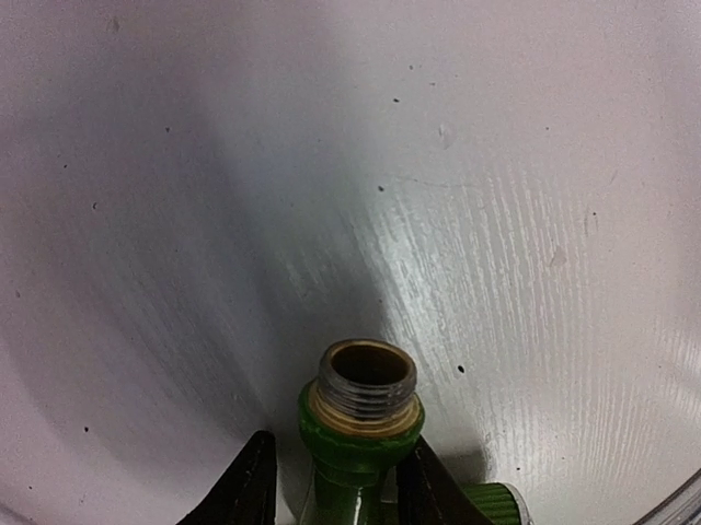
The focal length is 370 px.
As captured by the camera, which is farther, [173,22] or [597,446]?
[597,446]

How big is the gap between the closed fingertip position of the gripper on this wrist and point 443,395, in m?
0.031

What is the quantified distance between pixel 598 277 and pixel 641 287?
0.024 meters

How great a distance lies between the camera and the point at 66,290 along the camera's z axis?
0.248ft

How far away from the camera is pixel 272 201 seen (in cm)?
7.6

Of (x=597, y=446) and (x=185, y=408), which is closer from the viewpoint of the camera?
(x=185, y=408)

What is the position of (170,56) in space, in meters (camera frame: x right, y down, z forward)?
(-0.036, -0.042, 0.065)

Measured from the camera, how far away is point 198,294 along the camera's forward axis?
7.9 cm

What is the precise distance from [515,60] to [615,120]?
0.117 ft

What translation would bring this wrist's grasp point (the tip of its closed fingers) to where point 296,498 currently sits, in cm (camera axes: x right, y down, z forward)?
(-1.5, 2.5, 0.7)

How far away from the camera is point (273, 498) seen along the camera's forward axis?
0.087 metres

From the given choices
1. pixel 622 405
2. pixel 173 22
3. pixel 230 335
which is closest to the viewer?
pixel 173 22

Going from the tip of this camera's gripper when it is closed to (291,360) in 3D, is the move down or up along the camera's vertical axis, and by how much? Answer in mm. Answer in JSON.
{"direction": "up", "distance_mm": 27}

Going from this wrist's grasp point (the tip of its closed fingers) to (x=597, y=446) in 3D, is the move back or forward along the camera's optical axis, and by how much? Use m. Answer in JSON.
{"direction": "forward", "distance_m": 0.020}

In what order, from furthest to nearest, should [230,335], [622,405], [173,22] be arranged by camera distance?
[622,405] > [230,335] > [173,22]

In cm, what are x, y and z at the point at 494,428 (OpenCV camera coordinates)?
(4.7, 5.3, 10.1)

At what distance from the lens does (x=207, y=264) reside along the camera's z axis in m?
0.078

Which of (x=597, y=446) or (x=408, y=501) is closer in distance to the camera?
(x=408, y=501)

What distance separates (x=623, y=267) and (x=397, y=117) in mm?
82

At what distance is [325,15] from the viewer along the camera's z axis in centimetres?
6.6

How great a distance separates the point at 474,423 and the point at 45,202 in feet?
0.429

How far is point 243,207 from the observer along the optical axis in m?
0.075

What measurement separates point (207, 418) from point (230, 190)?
0.060m

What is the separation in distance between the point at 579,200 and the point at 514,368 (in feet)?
0.162

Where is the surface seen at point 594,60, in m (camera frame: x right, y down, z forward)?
(0.066, -0.051, 0.073)

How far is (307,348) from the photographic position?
8.6cm

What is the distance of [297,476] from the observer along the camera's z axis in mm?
98
